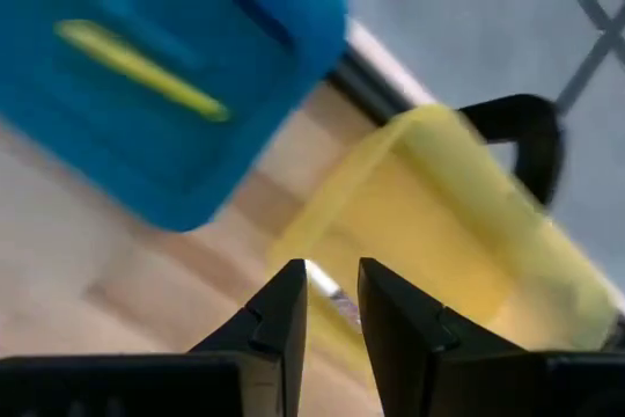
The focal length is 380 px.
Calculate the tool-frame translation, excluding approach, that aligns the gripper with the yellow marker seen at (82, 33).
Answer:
119 mm to the left; 73 mm up.
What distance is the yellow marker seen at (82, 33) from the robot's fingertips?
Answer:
177 mm.
